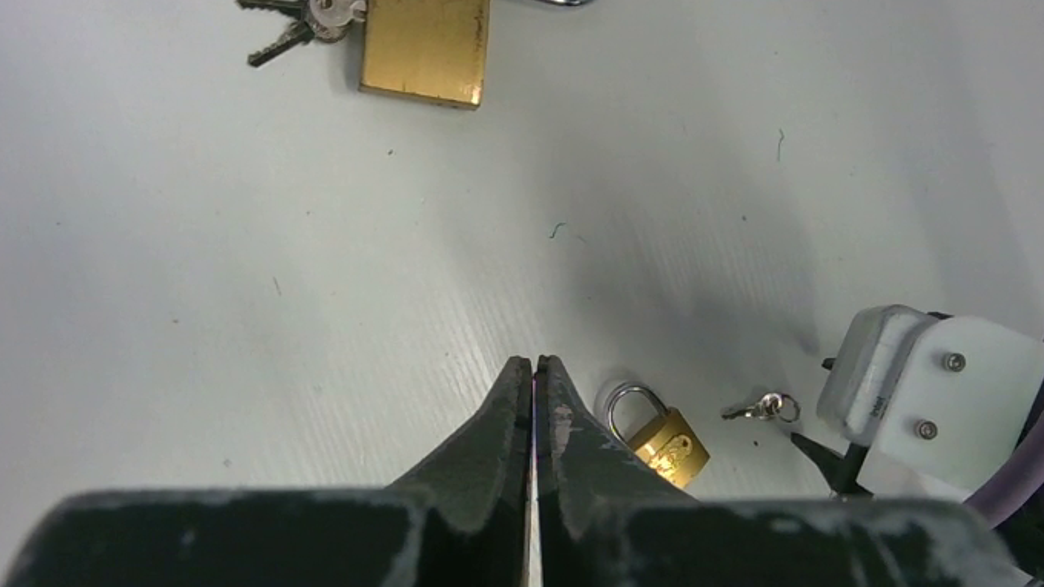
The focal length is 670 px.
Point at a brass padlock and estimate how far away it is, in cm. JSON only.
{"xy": [665, 444], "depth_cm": 30.7}
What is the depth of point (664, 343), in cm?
32.3
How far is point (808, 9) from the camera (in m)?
0.361
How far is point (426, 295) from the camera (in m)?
0.285
